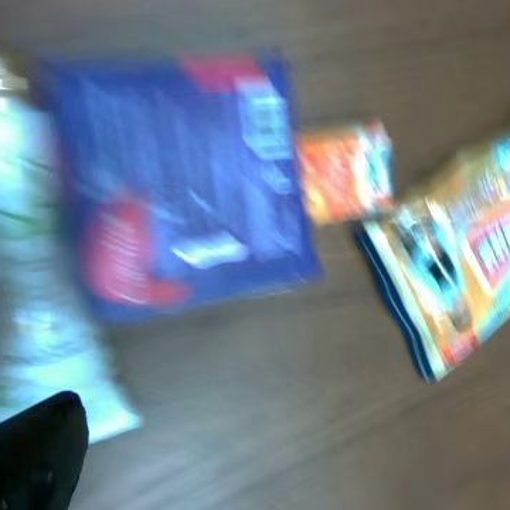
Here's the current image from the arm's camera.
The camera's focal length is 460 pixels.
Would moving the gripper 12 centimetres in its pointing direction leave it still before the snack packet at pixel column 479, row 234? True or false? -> True.
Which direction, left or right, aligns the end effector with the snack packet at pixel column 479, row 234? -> right
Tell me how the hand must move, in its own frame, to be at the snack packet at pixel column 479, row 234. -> Right by 11.7 centimetres / down by 6.2 centimetres / forward by 24.1 centimetres.
